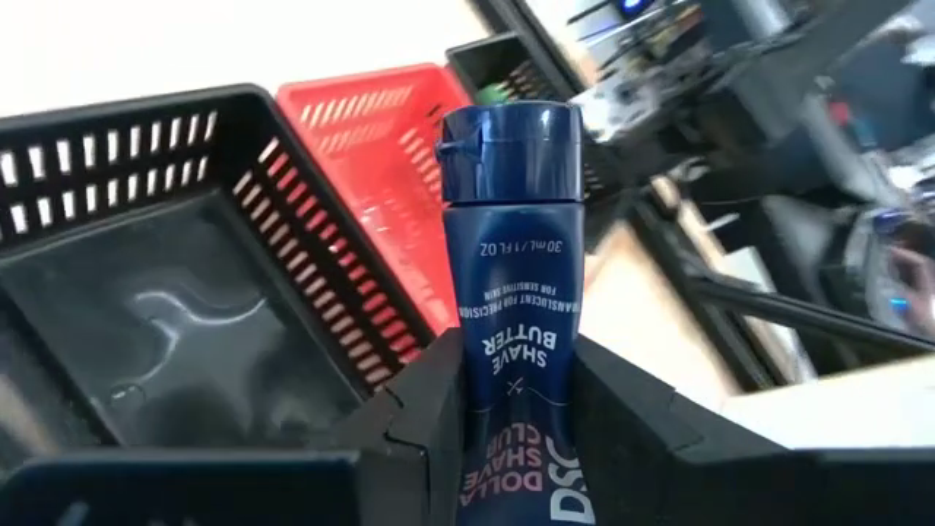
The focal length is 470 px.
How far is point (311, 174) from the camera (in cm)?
18.9
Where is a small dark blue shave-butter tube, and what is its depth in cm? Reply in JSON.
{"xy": [509, 292], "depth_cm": 8.3}
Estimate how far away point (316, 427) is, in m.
0.199
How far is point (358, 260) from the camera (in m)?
0.195
